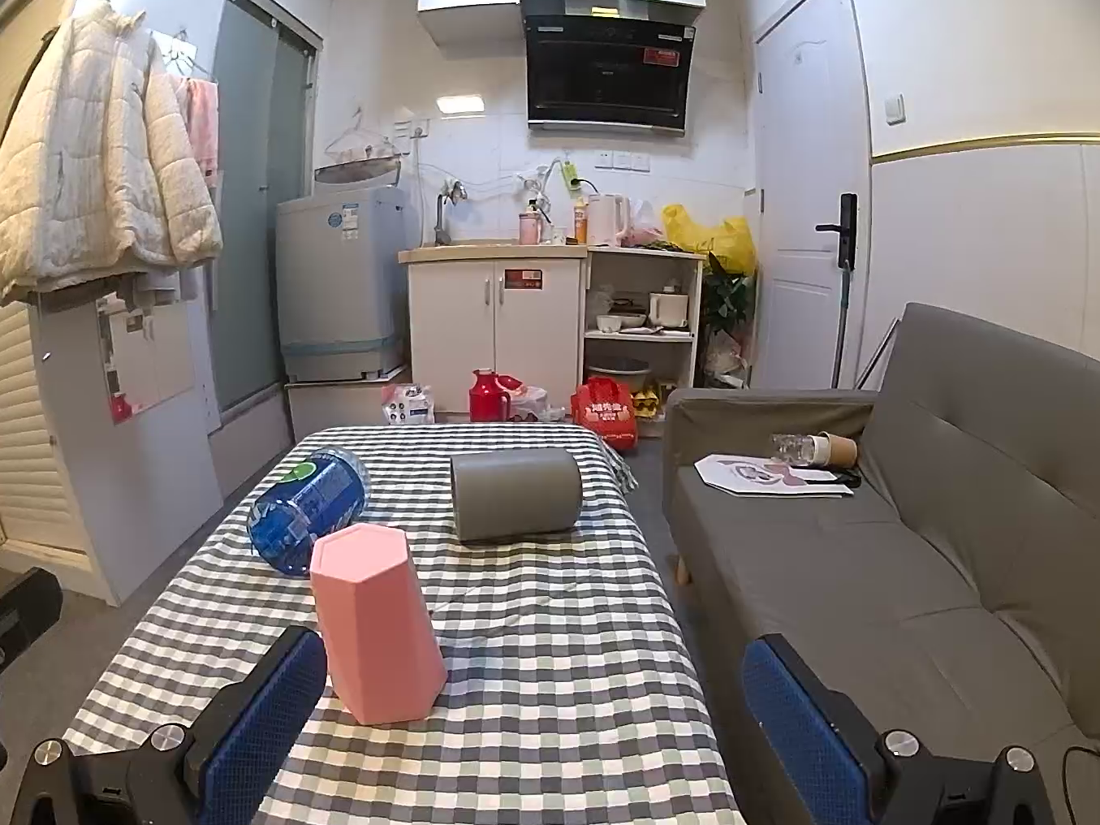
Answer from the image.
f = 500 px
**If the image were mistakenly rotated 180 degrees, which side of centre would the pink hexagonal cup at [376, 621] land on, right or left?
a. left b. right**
b. right

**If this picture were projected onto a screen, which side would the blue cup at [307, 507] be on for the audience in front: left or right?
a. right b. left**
b. left

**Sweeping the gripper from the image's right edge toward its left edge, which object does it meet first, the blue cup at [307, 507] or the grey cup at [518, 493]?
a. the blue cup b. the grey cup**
b. the grey cup

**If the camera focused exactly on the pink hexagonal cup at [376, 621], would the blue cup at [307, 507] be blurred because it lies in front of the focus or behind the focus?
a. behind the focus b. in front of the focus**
a. behind the focus

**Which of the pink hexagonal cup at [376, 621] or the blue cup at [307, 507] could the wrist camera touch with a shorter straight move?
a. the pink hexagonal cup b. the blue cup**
a. the pink hexagonal cup

